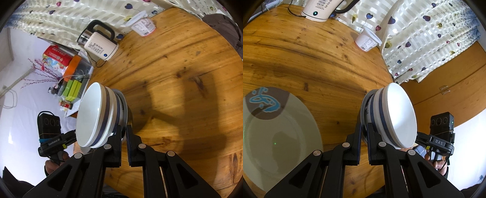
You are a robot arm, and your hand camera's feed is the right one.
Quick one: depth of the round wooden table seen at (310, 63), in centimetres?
Roughly 18.5 centimetres from the viewpoint.
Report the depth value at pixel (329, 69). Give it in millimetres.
It's roughly 220 millimetres from the lens.
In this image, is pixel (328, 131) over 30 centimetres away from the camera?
Nope.
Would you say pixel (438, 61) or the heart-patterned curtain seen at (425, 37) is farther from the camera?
Probably pixel (438, 61).
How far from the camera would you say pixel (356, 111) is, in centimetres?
22.9 centimetres from the camera.
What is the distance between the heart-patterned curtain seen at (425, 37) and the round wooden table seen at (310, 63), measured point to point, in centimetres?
Roughly 96.0 centimetres.
